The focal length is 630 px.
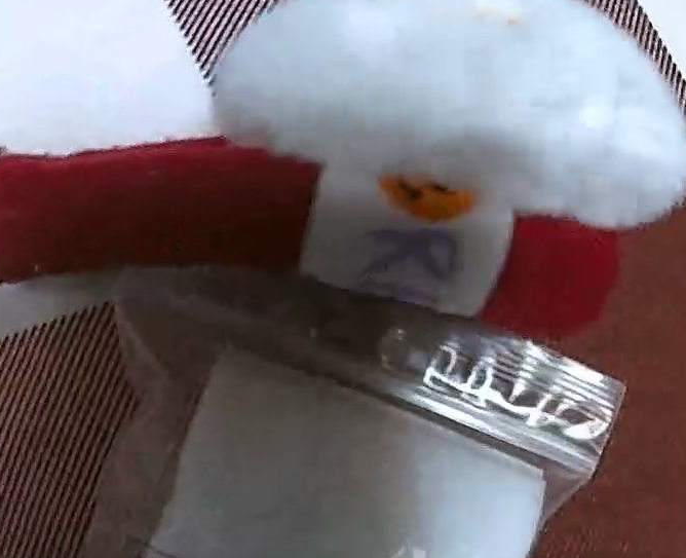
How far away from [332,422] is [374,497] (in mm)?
12

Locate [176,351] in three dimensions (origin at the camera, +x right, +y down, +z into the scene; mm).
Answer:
(-25, 11, 91)

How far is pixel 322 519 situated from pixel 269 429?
1.5cm

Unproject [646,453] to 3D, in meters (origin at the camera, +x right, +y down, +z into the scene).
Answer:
(0.057, 0.029, 0.104)

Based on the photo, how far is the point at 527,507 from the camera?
86mm

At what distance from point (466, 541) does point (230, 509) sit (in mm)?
34

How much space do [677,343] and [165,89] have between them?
10.3 centimetres

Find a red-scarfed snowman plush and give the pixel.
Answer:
(395, 141)

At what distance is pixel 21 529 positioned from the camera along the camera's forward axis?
91 mm

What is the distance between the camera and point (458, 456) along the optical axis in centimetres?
8.6

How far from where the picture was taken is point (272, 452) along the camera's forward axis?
0.274 ft

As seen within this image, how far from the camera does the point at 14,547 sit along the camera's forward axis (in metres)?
0.090

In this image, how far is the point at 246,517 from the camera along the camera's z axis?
0.081 meters

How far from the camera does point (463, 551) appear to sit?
83 millimetres

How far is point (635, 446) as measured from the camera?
0.340 feet
